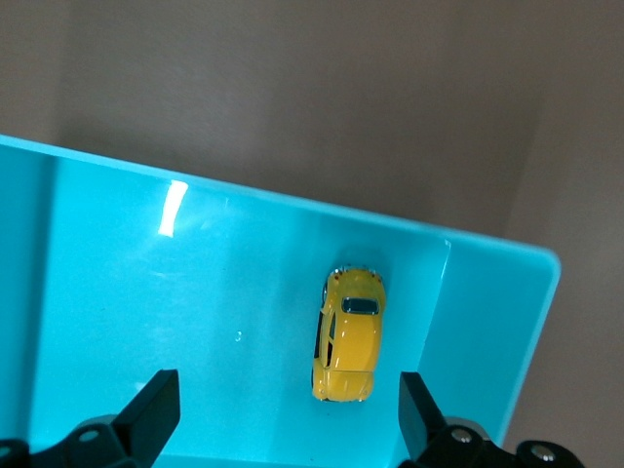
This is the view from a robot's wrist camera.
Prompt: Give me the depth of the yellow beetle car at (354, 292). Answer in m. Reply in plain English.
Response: Looking through the camera, the yellow beetle car at (354, 292) is about 0.259 meters away.

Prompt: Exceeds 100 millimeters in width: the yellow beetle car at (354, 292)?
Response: no

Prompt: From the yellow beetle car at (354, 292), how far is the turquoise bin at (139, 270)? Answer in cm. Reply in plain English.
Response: The vector from the yellow beetle car at (354, 292) to the turquoise bin at (139, 270) has a length of 15.1 centimeters.

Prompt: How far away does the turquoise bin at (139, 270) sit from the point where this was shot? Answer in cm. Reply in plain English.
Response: From the viewpoint of this photo, the turquoise bin at (139, 270) is 26.6 centimeters away.

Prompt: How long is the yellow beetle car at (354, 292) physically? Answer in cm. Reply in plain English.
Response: Measured end to end, the yellow beetle car at (354, 292) is approximately 9.8 centimeters.

